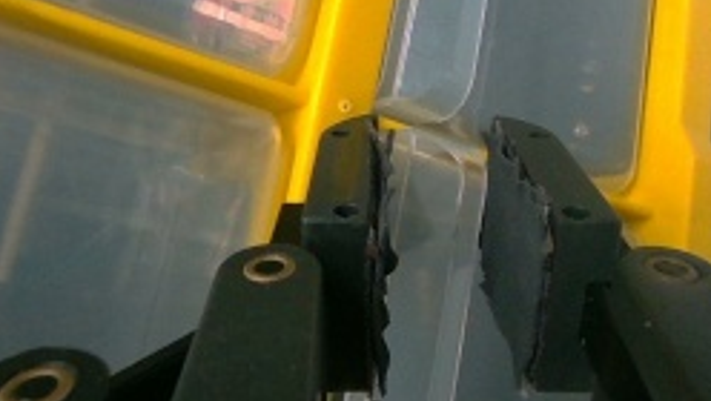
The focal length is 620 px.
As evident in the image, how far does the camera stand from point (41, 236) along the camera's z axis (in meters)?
0.08

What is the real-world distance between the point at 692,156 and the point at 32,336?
141mm

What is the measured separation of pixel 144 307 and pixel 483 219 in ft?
0.17

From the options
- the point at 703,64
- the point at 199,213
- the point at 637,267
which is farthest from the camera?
the point at 703,64

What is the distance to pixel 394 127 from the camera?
4.26 inches

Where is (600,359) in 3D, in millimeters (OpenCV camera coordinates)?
(26, 17, 66)

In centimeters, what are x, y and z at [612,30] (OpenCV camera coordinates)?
(6.5, -4.3, 15.3)

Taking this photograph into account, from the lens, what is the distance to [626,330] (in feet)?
0.20

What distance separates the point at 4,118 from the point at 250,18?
4.3 cm

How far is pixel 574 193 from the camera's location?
0.08 metres

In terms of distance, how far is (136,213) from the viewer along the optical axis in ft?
0.28

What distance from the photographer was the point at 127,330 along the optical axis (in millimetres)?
86

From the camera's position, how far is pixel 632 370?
6.1cm

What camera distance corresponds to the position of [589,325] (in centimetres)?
7.0

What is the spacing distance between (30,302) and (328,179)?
0.133 ft

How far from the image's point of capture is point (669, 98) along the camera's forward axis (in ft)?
0.50

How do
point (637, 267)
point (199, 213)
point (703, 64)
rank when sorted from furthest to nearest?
point (703, 64)
point (199, 213)
point (637, 267)

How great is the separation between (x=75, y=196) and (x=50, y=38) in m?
0.02

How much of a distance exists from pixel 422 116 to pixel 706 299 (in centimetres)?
6.0

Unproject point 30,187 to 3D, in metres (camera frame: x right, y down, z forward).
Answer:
(-0.041, -0.002, 0.080)

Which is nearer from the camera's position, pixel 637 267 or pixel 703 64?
pixel 637 267

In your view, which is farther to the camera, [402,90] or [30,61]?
[402,90]

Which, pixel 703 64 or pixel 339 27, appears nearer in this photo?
pixel 339 27
